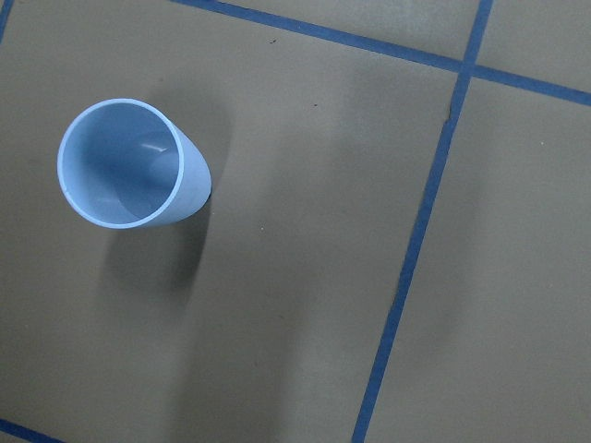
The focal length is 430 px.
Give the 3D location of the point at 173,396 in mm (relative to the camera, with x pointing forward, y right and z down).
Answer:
(349, -101, 144)

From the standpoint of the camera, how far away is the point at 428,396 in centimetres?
33.3

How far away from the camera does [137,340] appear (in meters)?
0.353

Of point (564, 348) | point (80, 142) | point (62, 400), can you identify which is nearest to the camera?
point (80, 142)

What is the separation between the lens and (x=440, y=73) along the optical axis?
0.342 m

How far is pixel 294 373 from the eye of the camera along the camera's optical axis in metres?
0.342

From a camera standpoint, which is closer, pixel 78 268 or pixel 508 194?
pixel 508 194

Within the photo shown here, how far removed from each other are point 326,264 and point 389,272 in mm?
50

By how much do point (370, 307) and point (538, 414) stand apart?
0.151 meters

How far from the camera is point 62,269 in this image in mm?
361

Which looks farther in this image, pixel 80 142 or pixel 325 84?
pixel 325 84

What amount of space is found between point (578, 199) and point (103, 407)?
0.416 m

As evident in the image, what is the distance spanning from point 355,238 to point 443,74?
15.0 cm

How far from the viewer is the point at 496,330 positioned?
33.1cm

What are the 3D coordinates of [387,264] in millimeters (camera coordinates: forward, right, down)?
(340, 72, 35)

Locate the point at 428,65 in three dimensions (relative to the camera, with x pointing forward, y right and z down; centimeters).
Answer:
(34.3, 10.6, -12.4)

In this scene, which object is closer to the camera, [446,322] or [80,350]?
[446,322]

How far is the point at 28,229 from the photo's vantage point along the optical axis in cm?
36.5

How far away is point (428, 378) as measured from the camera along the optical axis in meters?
0.334

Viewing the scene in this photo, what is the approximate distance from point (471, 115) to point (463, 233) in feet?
0.307

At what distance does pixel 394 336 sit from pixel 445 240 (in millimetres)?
86

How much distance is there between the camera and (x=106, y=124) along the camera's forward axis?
10.70 inches

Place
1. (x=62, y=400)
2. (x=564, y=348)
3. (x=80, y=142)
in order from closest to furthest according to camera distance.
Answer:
(x=80, y=142) → (x=564, y=348) → (x=62, y=400)
